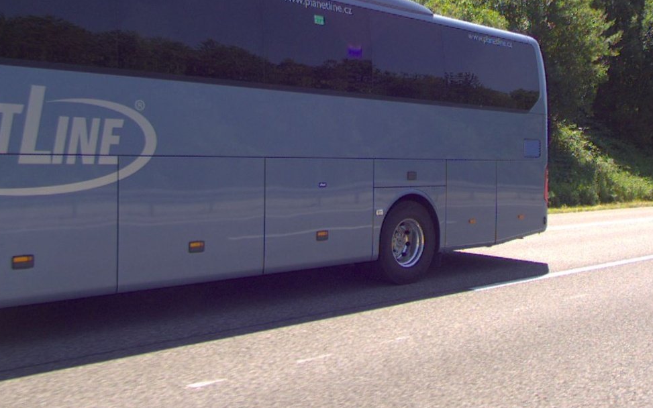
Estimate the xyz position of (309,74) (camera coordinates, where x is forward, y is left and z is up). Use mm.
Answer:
(7323, 188, 1378)

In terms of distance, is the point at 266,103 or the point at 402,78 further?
the point at 402,78

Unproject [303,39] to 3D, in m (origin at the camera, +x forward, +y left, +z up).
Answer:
(7.09, 0.25, 1.70)

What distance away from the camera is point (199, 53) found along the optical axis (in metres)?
6.55

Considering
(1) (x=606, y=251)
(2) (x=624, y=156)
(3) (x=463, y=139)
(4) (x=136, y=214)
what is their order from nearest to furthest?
1. (4) (x=136, y=214)
2. (3) (x=463, y=139)
3. (1) (x=606, y=251)
4. (2) (x=624, y=156)

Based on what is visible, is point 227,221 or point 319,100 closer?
point 227,221

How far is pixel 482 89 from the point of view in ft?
30.7

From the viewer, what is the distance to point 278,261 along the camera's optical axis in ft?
23.3

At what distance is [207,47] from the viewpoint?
21.5 ft

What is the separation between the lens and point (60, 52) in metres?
5.59

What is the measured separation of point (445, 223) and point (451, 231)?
185mm

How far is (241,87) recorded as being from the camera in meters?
6.70

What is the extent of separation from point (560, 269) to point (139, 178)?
608cm

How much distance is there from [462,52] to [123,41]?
192 inches

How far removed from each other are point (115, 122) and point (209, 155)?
0.97 meters

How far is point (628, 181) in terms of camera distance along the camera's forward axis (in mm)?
29472

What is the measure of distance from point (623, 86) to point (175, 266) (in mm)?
37902

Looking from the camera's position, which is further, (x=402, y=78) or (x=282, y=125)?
(x=402, y=78)

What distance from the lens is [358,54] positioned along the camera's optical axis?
778cm

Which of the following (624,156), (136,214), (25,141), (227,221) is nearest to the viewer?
(25,141)

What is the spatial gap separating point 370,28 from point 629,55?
1375 inches

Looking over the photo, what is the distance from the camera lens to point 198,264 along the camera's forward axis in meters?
6.47

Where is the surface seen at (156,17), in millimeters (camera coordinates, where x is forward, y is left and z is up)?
(6202, 1596, 1687)
